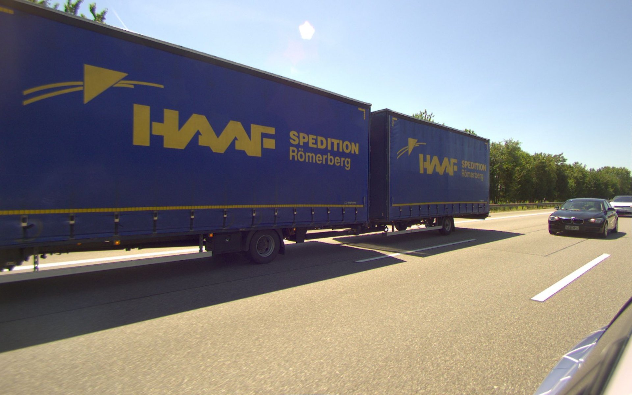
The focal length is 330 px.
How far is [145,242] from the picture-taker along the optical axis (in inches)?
228

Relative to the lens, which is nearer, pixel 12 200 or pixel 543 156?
pixel 12 200

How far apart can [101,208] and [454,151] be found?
11.5m

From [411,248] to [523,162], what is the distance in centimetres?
4714

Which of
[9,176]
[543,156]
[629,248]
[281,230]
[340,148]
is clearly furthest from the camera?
[543,156]

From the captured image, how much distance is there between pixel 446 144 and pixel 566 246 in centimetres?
477

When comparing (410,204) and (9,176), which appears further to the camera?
(410,204)

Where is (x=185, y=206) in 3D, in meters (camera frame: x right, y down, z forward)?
(-2.23, 0.21, 5.77)

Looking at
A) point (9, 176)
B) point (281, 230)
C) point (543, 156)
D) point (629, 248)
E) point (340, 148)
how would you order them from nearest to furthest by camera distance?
point (9, 176), point (281, 230), point (340, 148), point (629, 248), point (543, 156)

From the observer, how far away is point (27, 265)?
4987 millimetres

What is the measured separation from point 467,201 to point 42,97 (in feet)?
43.9

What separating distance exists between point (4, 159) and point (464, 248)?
981 cm

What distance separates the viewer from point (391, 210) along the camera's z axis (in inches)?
389

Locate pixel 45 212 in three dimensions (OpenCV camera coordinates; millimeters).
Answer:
(-3710, 251, 4551)

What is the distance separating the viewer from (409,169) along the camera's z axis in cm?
1047

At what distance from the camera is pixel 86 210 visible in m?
4.84

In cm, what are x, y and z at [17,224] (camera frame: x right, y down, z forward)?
(-400, 40, 444)

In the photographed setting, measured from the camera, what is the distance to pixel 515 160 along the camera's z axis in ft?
148

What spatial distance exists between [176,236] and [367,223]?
5.13 m

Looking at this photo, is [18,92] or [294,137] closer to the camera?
[18,92]

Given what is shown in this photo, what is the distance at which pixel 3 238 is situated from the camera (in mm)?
4724

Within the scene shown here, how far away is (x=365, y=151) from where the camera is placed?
8.99m

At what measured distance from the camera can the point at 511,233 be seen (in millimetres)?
12351
